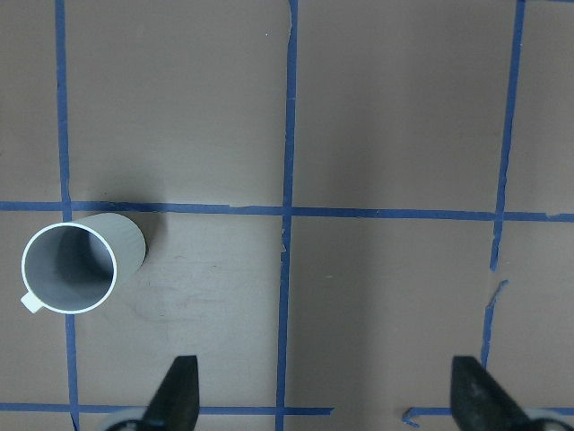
Q: how far forward must the claw go to be level with the cup located at [74, 260]
Use cm.
A: Close to 28.4 centimeters.
Q: Operator question: is the cup located at [74, 260] to the gripper's left in this view?
A: Yes
